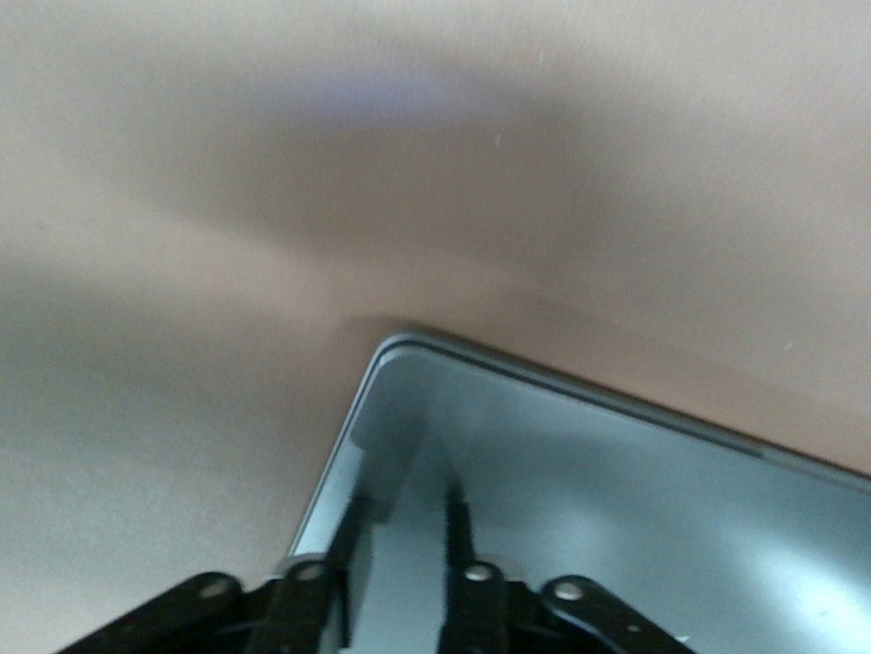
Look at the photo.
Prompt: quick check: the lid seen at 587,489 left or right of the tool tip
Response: I'd say right.

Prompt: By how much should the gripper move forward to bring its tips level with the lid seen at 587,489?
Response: Roughly 0.006 metres.

